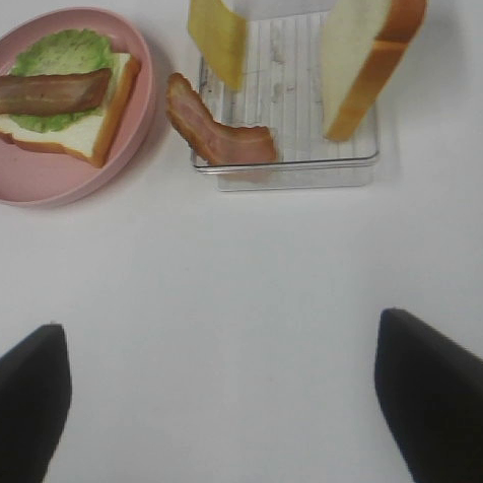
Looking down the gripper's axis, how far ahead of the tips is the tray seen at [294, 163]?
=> Along the gripper's pointing direction, the tray seen at [294, 163] lies ahead of the fingertips by 24.0 cm.
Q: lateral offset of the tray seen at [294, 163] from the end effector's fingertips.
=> I need to move sideways to line up with the tray seen at [294, 163], and the move is 6.1 cm to the right.
